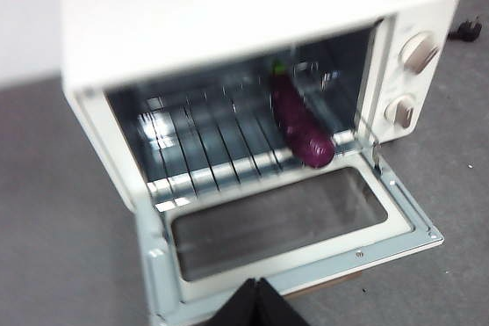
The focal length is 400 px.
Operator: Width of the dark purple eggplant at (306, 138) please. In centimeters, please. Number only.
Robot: 3.5
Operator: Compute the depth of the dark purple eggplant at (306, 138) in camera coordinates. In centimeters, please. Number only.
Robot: 39.3
